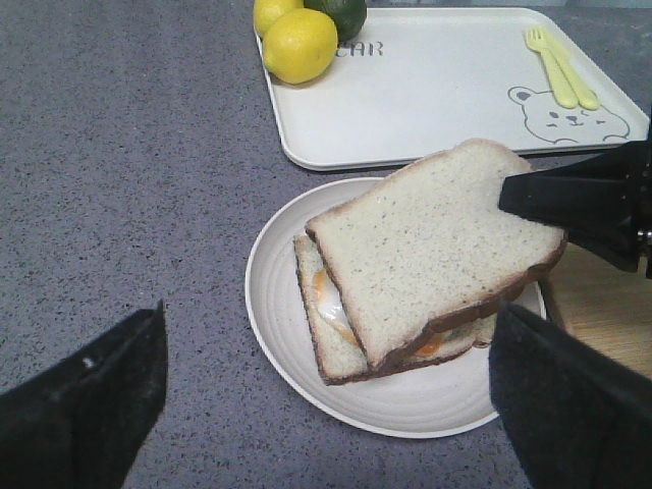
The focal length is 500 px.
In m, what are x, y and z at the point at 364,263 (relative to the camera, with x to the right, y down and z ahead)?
(0.023, 0.025, 0.306)

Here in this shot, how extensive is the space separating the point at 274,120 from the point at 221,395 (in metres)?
0.26

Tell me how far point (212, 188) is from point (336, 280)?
0.504 feet

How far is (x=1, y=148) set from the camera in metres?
0.41

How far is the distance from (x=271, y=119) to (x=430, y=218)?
0.729ft

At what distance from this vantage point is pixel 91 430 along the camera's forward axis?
0.07 m

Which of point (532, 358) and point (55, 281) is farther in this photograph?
point (55, 281)

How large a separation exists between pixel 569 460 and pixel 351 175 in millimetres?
361

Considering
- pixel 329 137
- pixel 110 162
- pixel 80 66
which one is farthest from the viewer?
pixel 80 66

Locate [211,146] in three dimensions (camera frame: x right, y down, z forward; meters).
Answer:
(-0.101, -0.066, 0.439)

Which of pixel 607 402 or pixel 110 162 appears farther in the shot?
pixel 110 162

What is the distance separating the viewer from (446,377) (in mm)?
318

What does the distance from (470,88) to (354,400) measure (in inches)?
14.69

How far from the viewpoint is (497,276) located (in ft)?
0.91

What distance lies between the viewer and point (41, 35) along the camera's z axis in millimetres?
524

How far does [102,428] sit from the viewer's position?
78mm

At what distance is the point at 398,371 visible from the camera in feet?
1.03

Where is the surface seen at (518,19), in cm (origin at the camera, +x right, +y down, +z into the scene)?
(24.6, -25.9, 64.7)

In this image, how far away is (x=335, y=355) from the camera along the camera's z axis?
0.992 ft

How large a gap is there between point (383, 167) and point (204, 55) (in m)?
0.24

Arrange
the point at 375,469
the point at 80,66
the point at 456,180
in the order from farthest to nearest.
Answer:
the point at 80,66, the point at 456,180, the point at 375,469

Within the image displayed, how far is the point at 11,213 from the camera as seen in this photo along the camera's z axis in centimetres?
36.9

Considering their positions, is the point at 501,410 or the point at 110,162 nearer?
the point at 501,410
